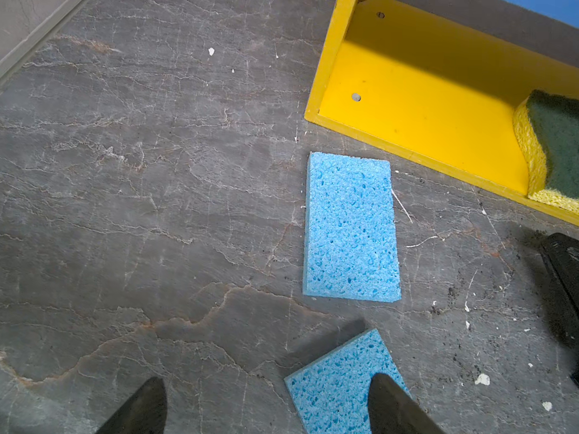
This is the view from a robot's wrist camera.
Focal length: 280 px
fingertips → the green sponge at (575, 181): 33.2 cm
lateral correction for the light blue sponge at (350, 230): right
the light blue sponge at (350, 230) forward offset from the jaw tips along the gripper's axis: 15.1 cm
